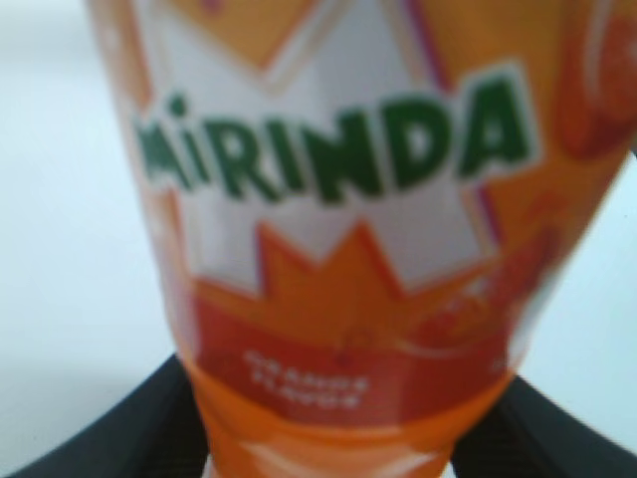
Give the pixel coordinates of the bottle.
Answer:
(348,239)

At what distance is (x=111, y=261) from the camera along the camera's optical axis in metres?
0.20

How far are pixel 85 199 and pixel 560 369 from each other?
8.36 inches

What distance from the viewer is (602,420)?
162mm

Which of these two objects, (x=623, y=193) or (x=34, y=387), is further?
(x=623, y=193)

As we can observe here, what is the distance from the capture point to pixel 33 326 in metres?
0.18

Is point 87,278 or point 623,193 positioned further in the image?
point 623,193

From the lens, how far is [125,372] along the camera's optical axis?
0.17 meters

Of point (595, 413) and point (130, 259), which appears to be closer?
point (595, 413)

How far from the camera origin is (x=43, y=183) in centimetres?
23.7

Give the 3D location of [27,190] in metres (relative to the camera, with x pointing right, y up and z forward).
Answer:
(-0.137, 0.015, 0.233)

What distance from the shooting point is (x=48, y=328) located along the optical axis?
0.18m

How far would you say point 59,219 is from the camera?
0.22 meters

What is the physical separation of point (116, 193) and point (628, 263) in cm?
23.3

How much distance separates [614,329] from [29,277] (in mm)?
229

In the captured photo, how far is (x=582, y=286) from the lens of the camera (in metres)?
0.20

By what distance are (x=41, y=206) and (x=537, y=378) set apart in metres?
0.22

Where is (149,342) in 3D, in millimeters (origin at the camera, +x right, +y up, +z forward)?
(-61, -43, 177)
